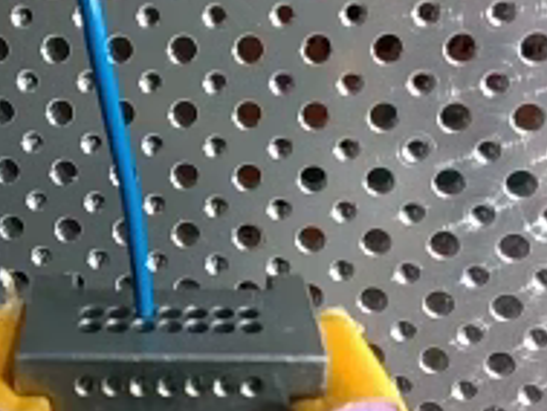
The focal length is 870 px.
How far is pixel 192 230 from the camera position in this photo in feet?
0.937

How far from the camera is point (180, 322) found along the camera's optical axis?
0.116m

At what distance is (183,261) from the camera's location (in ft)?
0.940

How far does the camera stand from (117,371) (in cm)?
10.9

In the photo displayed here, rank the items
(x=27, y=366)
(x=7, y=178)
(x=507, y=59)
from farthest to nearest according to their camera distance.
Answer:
(x=7, y=178), (x=507, y=59), (x=27, y=366)

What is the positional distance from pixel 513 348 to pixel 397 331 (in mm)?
36

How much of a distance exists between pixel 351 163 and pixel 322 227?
0.074 feet

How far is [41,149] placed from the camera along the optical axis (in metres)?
0.276

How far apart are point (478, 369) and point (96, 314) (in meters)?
0.200

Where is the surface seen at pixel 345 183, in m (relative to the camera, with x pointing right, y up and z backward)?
(0.022, 0.007, -0.275)

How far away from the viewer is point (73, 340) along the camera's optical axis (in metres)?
0.111

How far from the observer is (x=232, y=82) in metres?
0.266

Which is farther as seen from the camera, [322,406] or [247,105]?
[247,105]

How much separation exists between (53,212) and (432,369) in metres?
0.135

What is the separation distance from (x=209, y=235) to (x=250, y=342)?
0.560 ft

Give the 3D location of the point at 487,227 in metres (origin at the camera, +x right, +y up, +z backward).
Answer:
(0.064, -0.007, -0.277)

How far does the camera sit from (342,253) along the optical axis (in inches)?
11.11

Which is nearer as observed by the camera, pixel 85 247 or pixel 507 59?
pixel 507 59

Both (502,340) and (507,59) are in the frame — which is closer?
(507,59)

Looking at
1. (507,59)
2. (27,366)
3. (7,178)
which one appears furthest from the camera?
(7,178)

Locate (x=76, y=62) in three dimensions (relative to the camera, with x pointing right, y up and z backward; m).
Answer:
(-0.061, 0.045, -0.266)

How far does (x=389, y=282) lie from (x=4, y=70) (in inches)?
5.50

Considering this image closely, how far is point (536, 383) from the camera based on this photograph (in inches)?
11.55
